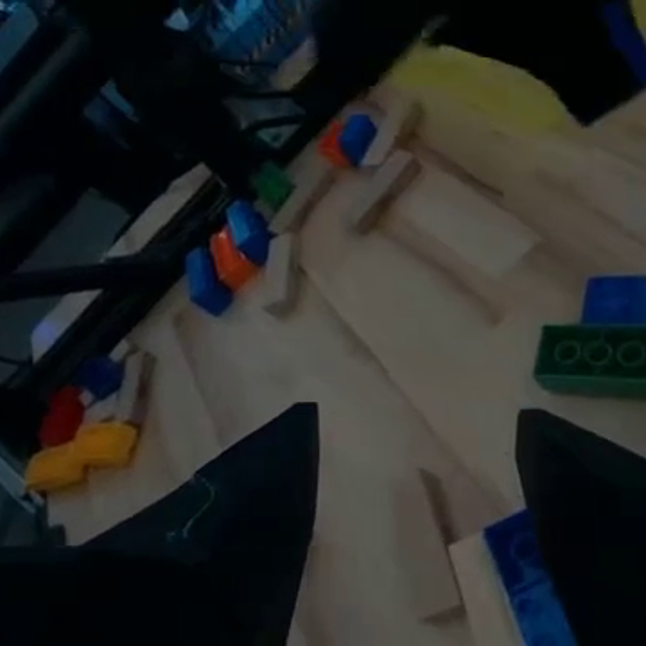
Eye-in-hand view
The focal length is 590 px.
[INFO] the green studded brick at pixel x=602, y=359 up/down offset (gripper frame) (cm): down by 6.7
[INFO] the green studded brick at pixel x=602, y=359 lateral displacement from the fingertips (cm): right by 10.9
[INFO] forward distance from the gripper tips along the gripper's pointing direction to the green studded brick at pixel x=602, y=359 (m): 0.182
